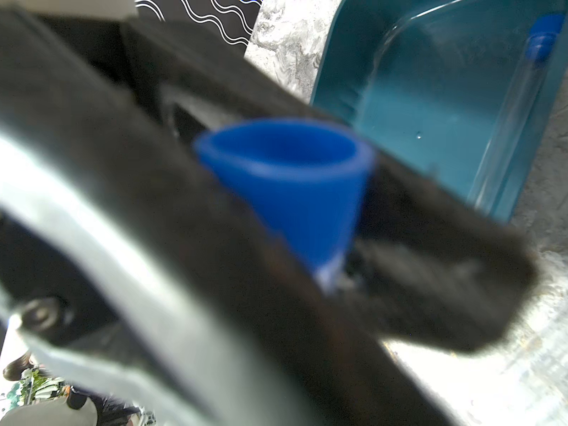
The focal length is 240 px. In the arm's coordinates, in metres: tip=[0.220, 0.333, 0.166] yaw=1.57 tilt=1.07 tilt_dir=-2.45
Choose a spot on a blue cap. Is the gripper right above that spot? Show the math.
Blue cap: pixel (543, 33)
Where the gripper would land: (423, 314)
Gap right in the image ~ 0.103 m
Gap up in the image ~ 0.171 m
Image right, in the arm's axes = (cos(yaw), sin(yaw)) = (cos(1.57), sin(1.57)) = (0.001, 1.000)
Image up, in the arm's axes = (-sin(yaw), cos(yaw)) = (-1.000, 0.001)
Move = gap right * image right + gap up * image up = 0.103 * (0.001, 1.000) + 0.171 * (-1.000, 0.001) = (-0.171, 0.103) m
Target = tip + move = (0.220, 0.333) + (-0.171, 0.103) = (0.049, 0.436) m
Distance to move = sqrt((-0.171)**2 + 0.103**2) = 0.200 m
Lined up (within 0.02 m)? 0.200 >= 0.02, so no
